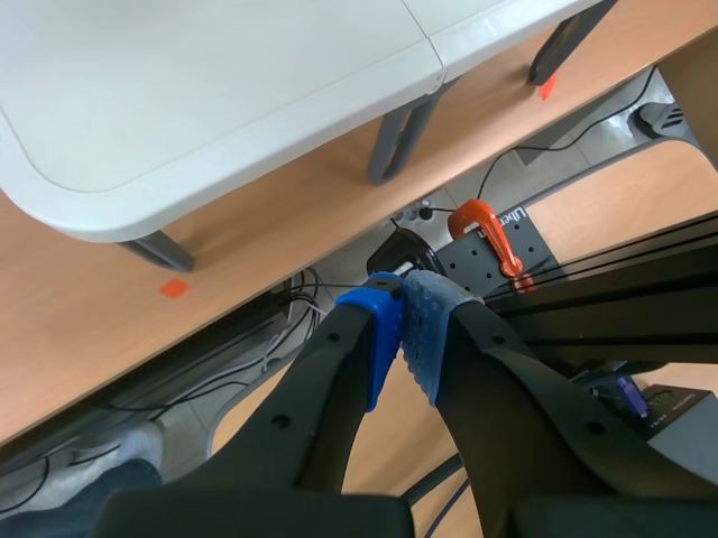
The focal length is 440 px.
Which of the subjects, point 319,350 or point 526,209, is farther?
point 526,209

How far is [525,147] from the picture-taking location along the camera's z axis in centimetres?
126.2

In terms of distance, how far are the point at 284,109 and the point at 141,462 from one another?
0.968m

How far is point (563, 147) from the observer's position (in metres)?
1.313

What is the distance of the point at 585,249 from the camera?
519 millimetres

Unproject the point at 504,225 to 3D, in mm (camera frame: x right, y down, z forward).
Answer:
(161, -60, 502)

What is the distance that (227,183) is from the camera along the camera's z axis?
0.272 m

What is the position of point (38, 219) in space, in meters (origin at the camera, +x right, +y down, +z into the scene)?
(-0.181, -0.033, 0.244)

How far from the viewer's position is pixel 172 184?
0.851ft

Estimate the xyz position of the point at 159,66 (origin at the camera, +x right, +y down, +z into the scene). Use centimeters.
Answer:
(-12.4, -13.0, 26.8)

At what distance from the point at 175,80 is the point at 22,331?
33.6 centimetres

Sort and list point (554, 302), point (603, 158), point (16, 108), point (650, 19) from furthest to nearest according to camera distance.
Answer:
1. point (603, 158)
2. point (650, 19)
3. point (554, 302)
4. point (16, 108)

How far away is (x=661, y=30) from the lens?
60.3 centimetres

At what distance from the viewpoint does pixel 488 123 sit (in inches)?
21.43

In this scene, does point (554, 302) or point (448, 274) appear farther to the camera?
point (448, 274)

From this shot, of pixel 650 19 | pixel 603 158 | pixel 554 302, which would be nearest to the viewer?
pixel 554 302

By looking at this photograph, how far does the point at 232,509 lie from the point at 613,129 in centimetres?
160.9

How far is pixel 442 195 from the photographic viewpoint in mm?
1252

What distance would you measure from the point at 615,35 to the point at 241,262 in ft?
1.902

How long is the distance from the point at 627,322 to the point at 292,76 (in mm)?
257

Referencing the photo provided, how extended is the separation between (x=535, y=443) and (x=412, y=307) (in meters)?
0.057

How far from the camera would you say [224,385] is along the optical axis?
3.495 ft

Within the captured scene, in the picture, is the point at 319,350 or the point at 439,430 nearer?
the point at 319,350
